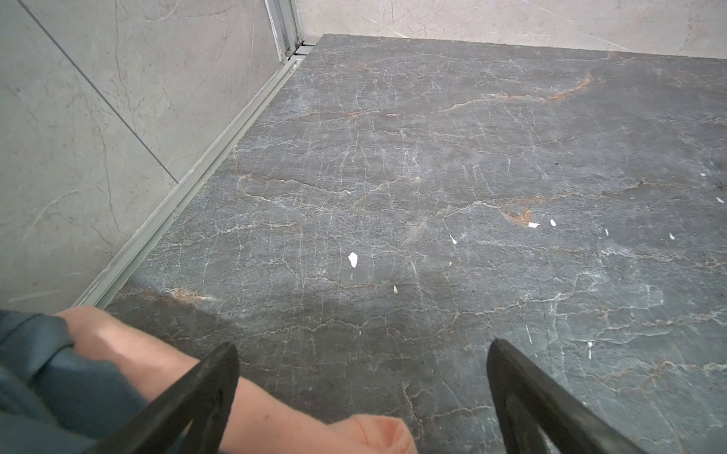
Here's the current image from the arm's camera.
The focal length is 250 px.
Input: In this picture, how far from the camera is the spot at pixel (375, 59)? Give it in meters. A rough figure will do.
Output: 0.33 meters
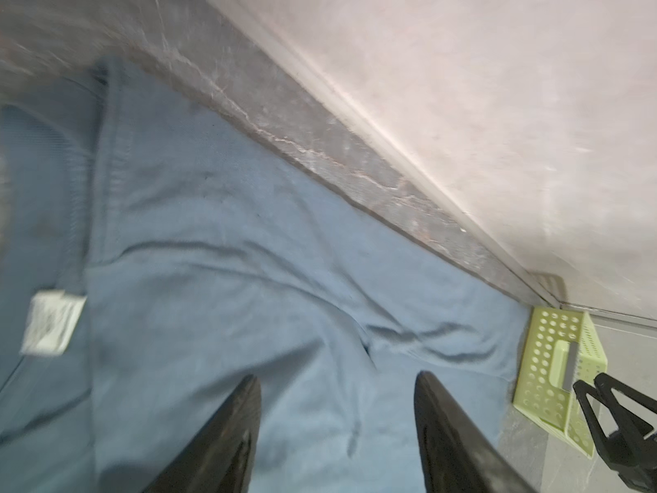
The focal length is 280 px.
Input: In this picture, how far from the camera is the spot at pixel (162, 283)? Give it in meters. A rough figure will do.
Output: 0.17 meters
